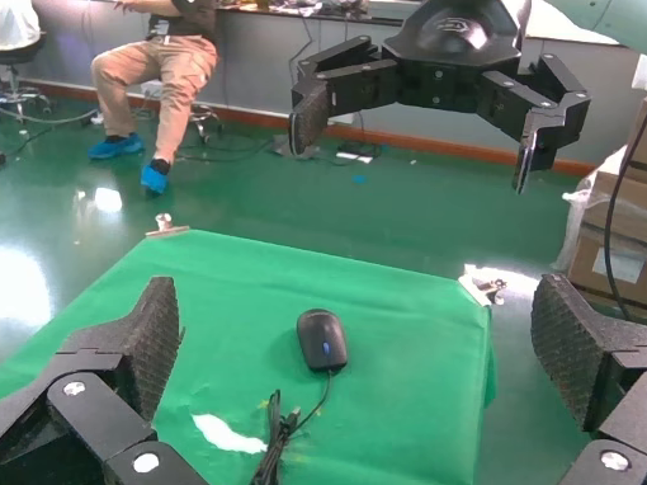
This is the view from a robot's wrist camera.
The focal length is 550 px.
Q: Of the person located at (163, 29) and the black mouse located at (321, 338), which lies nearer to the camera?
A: The black mouse, by the look of it.
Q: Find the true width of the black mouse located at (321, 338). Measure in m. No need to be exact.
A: Approximately 0.06 metres.
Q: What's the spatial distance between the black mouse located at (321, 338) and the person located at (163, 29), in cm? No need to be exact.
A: My estimate is 262 centimetres.
